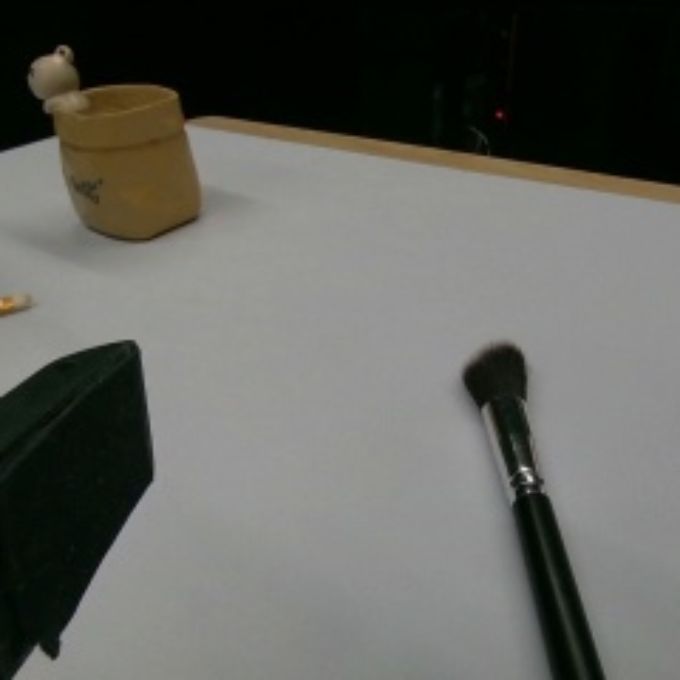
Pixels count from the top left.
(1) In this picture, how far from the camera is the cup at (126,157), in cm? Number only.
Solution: 35.1
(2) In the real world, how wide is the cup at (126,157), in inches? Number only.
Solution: 2.9
